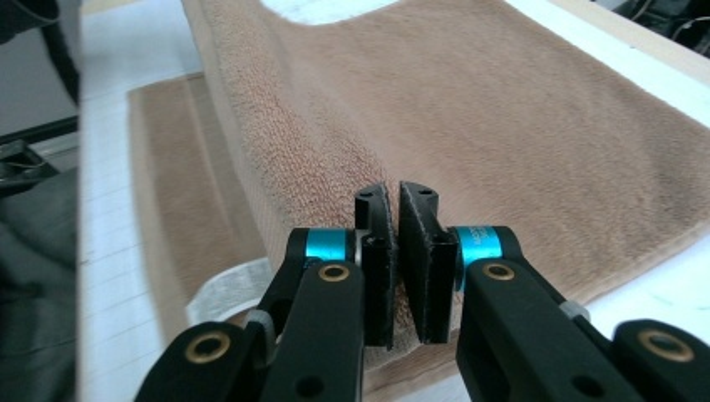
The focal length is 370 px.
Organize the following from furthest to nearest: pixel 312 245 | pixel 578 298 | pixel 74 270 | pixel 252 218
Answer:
1. pixel 74 270
2. pixel 252 218
3. pixel 578 298
4. pixel 312 245

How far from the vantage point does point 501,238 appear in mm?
83

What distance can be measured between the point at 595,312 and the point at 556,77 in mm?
215

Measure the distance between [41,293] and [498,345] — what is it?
398 mm

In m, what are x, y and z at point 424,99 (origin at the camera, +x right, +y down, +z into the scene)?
(0.060, -0.087, 0.313)

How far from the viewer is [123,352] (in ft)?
0.666

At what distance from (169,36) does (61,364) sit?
35.3 cm

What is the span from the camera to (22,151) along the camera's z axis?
40.55 inches

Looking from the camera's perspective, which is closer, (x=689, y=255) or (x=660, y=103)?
(x=689, y=255)

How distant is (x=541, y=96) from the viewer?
0.313 m

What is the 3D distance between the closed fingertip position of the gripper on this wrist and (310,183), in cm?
6.1

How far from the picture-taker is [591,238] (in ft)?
0.746

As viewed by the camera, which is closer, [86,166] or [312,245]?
[312,245]

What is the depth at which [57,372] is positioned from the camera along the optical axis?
0.917ft

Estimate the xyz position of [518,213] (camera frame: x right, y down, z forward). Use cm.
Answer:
(10.9, 0.9, 24.2)

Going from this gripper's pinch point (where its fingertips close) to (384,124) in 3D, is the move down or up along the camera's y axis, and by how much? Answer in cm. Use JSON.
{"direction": "up", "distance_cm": 6.7}

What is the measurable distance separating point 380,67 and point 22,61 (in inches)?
63.13

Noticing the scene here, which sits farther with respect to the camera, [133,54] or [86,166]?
[133,54]

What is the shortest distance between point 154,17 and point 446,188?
1.433ft

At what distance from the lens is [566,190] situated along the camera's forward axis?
252mm

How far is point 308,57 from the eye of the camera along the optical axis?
0.358 m

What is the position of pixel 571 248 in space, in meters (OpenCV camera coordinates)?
(0.135, 0.030, 0.224)

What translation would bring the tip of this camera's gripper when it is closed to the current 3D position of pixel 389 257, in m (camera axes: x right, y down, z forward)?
(-0.001, 0.006, -0.030)

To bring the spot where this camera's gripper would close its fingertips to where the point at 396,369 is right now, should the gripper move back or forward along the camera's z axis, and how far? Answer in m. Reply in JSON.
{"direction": "forward", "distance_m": 0.075}

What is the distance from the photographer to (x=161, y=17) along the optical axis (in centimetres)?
45.6

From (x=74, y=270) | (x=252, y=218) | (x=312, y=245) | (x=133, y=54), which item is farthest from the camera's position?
(x=133, y=54)

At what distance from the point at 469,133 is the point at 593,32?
216mm
